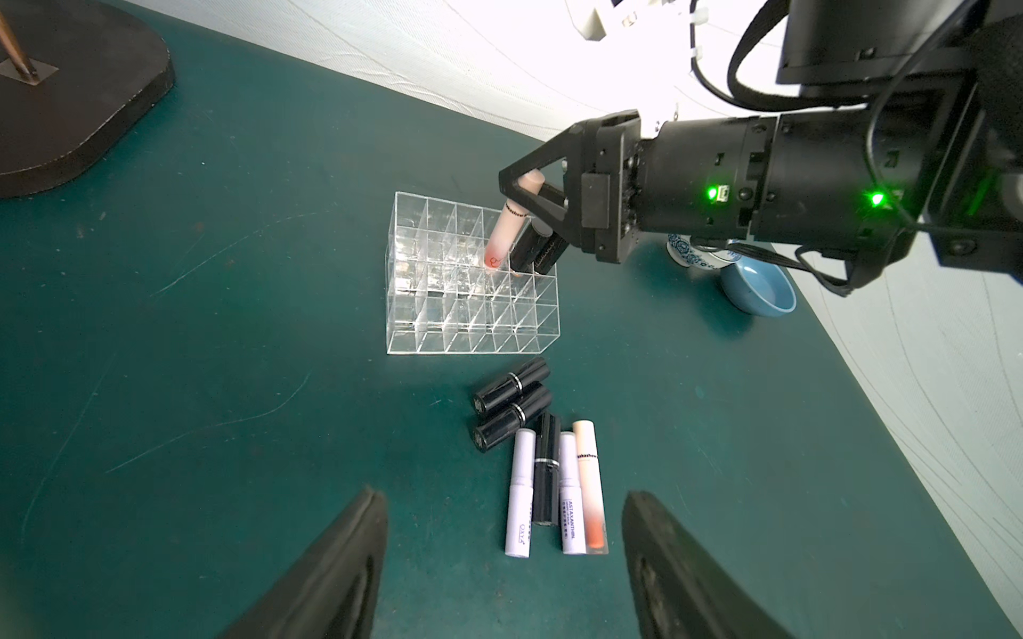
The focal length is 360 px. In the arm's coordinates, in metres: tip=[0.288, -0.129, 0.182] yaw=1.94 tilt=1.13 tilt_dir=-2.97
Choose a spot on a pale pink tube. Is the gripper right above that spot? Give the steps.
Pale pink tube: pixel (513, 214)
Where the gripper would land: (397, 552)
Error right in the picture ~ 0.030 m
Error up in the picture ~ 0.185 m
Picture right, in the arm's axes = (cos(yaw), sin(yaw)) = (cos(1.94), sin(1.94)) = (-0.361, 0.933)
Picture up, in the arm's axes = (-sin(yaw), cos(yaw)) = (-0.933, -0.361)
Move = error right * picture right + error up * picture up = 0.030 * (-0.361, 0.933) + 0.185 * (-0.933, -0.361) = (-0.183, -0.039) m
Goal = tip + move = (0.288, -0.129) + (-0.183, -0.039) = (0.105, -0.168) m
Length of the move = sqrt((-0.183)**2 + (-0.039)**2) = 0.187 m
Lined up (within 0.02 m)? 0.187 >= 0.02, so no
